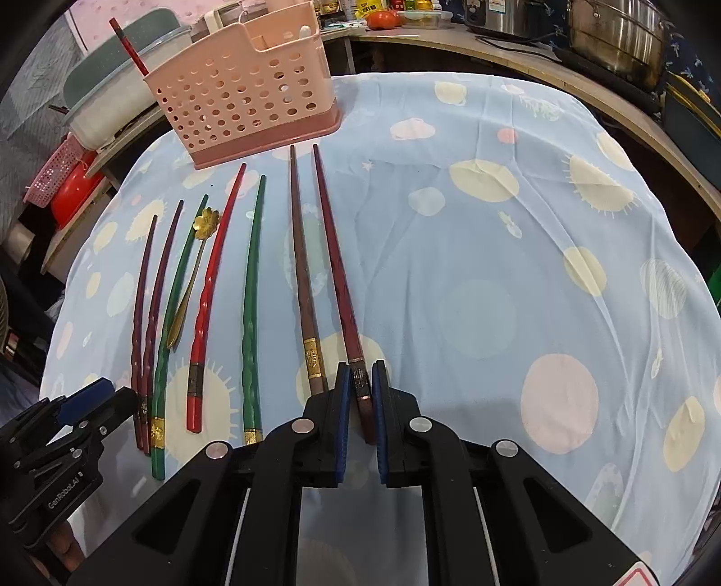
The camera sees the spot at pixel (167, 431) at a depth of 12.6 cm.
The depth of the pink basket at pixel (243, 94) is 19.2 cm.
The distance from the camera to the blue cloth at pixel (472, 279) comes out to 14.1 cm.
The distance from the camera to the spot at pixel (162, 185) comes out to 27.0 cm.
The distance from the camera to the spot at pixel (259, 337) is 14.7 cm.
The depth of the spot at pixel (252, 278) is 16.3 cm.
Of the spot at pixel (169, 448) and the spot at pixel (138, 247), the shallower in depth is the spot at pixel (169, 448).
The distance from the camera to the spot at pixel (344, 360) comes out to 13.3 cm.
